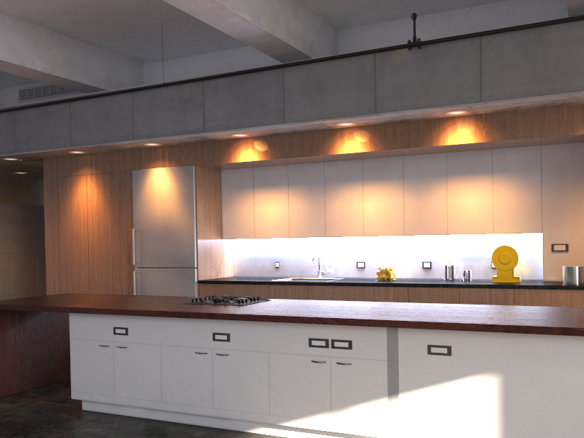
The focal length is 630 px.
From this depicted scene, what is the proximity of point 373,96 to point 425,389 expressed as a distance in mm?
3042

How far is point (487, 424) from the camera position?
13.3ft

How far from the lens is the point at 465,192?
676 cm

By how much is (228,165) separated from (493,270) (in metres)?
3.35

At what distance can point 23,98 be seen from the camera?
387 inches

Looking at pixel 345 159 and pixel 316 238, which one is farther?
pixel 316 238

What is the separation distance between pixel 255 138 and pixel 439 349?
3884mm

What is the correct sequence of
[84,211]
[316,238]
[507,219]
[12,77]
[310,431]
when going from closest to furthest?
[310,431]
[507,219]
[316,238]
[84,211]
[12,77]

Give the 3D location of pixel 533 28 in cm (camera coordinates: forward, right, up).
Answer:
(551, 210, 165)

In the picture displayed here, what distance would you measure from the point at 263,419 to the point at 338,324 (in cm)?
105

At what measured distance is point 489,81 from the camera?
5.67m

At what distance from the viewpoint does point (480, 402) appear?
13.3 feet

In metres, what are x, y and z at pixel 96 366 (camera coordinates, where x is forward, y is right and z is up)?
(5.57, -1.74, -1.31)

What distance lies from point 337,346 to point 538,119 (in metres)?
3.07

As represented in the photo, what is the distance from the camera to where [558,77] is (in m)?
5.41

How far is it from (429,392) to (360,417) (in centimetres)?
55

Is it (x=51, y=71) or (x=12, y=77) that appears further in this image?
(x=12, y=77)

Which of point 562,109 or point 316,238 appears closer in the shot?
point 562,109

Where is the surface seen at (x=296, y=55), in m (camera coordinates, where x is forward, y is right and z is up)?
(6.75, 0.04, 1.73)

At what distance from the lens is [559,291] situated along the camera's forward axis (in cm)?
581

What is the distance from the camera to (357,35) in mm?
7371

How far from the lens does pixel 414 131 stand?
648 centimetres

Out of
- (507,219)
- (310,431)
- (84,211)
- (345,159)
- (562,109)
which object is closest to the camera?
(310,431)
